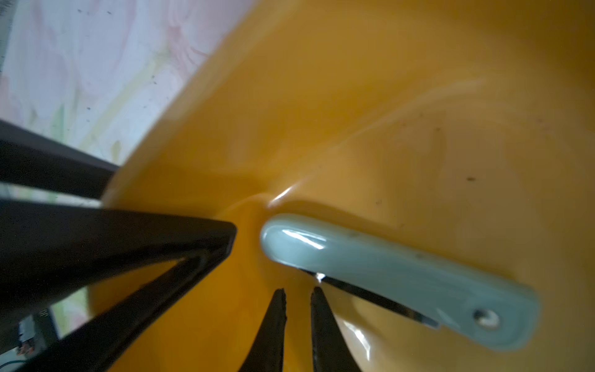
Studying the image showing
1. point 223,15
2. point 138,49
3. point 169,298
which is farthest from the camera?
point 138,49

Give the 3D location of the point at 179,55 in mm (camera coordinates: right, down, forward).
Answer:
(-73, -75, 132)

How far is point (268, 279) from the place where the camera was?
0.346 feet

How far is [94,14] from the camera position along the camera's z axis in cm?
16.8

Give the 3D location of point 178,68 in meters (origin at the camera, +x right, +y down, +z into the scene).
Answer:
(-0.075, -0.068, 0.134)

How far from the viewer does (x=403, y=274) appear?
0.08 m

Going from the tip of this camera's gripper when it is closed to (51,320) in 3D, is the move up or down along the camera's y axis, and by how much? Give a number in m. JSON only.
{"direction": "down", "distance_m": 0.102}

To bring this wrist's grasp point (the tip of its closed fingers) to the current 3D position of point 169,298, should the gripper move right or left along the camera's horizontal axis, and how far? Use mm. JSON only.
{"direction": "left", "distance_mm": 42}

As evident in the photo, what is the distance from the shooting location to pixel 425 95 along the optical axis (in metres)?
0.08

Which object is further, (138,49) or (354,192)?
(138,49)

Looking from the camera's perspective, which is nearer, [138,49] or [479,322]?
[479,322]

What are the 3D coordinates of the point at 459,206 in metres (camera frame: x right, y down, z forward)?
(0.061, 0.008, 0.077)

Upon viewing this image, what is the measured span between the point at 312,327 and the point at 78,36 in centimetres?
27.9

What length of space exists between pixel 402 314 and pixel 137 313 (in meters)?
0.09

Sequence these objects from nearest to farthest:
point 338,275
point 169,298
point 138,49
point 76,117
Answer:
point 169,298 < point 338,275 < point 138,49 < point 76,117

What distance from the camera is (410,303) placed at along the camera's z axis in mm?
79

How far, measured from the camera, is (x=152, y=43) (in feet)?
0.46

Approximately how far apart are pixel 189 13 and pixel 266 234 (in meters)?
0.13

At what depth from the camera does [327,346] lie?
0.06 meters

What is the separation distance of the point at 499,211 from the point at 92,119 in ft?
0.91

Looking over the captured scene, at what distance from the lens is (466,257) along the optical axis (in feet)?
0.25

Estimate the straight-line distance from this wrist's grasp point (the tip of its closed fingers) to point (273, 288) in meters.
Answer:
0.01

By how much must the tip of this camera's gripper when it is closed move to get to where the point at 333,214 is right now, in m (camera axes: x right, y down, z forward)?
(0.017, -0.037, 0.000)

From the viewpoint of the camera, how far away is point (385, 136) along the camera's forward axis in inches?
3.29

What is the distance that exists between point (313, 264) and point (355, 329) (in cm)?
3.4

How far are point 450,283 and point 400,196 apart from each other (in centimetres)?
3.2

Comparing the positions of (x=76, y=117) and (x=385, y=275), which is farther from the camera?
(x=76, y=117)
